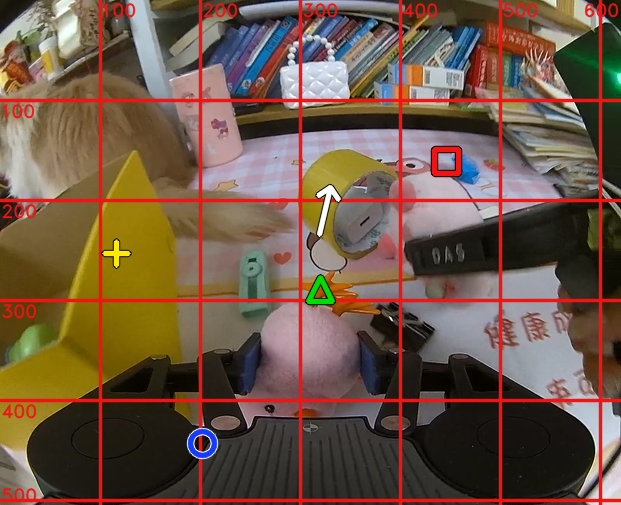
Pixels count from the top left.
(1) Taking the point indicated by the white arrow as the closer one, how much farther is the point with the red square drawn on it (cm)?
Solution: 17.0
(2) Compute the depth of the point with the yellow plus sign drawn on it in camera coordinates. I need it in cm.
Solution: 14.3
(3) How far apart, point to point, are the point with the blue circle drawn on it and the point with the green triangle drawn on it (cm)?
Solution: 10.9
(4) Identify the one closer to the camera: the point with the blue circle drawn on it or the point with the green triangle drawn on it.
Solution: point with the blue circle drawn on it
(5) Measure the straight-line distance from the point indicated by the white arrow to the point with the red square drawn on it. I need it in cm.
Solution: 26.9
